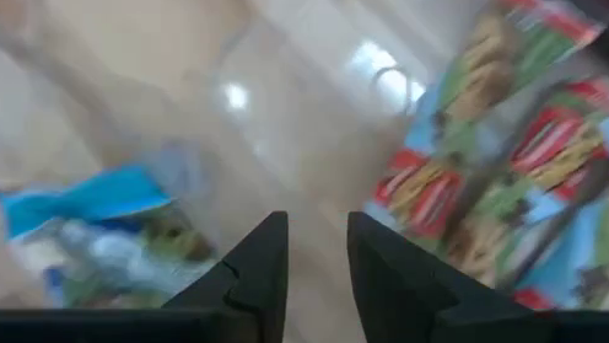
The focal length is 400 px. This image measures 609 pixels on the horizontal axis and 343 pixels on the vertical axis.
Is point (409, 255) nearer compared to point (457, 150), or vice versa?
point (409, 255)

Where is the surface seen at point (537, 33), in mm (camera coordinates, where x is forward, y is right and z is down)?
(178, 102, -61)

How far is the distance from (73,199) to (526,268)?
0.23m

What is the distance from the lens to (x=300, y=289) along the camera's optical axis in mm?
219

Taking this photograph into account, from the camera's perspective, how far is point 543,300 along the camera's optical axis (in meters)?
0.17

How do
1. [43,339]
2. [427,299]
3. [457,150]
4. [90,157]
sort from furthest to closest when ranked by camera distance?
1. [90,157]
2. [457,150]
3. [427,299]
4. [43,339]

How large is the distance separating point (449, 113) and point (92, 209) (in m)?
0.18

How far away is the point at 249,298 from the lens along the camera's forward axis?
0.06 metres

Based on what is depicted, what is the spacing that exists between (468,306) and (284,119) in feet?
0.54

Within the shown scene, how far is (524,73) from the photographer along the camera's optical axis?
0.585ft

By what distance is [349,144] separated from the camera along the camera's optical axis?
8.18 inches

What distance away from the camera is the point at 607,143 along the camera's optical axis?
165 mm

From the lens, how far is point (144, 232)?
0.21 meters

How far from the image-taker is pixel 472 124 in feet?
0.63

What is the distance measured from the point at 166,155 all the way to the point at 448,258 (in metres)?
0.14

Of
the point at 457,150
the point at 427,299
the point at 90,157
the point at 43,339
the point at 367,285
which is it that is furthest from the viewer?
the point at 90,157

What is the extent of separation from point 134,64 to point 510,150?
0.677ft

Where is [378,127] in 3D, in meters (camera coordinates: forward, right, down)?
(0.205, 0.037, -0.023)

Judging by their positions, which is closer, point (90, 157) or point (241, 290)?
point (241, 290)

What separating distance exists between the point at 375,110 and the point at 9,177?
237 mm

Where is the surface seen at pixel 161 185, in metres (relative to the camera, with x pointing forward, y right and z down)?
(0.198, -0.073, 0.007)

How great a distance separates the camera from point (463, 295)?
0.06 meters

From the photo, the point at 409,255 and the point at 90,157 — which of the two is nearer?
the point at 409,255
